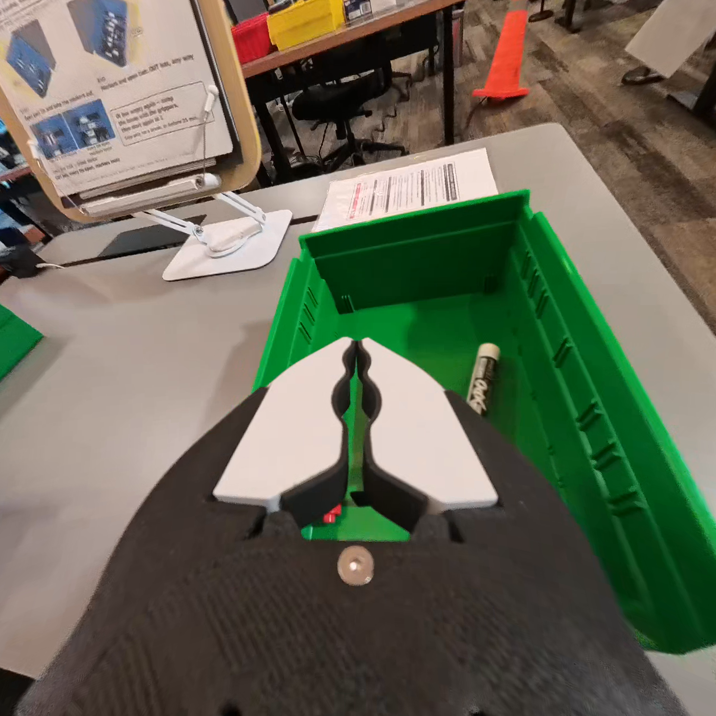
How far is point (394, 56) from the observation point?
1.344m

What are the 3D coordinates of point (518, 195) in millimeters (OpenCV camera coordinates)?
(136, -137, 254)

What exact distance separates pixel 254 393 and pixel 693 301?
1.478 meters

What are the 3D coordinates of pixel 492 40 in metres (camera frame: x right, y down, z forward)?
(1.489, -3.504, 3.318)

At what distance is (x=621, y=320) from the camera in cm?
27.4

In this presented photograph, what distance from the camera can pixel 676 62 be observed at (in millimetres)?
1581

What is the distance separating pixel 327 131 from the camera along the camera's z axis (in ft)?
9.609

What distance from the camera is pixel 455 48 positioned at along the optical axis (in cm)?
304.5

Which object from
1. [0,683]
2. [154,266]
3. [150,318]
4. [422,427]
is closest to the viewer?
[422,427]

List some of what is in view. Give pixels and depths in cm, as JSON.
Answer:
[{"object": "chair", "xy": [341, 104], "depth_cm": 173.4}, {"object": "orange cone", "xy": [507, 54], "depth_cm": 210.1}, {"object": "printed sheet", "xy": [407, 190], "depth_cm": 50.3}, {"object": "open green bin", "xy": [581, 387], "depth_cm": 18.4}, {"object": "grey table", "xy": [135, 368], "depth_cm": 40.8}, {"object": "document stand", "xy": [128, 97], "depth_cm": 33.5}]

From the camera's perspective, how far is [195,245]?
0.576 meters

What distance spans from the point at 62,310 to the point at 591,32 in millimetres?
4374

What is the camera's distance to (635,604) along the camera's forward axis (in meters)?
0.144

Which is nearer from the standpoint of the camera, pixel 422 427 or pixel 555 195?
pixel 422 427

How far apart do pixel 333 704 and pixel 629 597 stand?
191 mm

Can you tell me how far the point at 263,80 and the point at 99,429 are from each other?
1.859 meters

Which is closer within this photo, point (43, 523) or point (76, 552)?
point (76, 552)

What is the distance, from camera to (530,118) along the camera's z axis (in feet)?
6.626
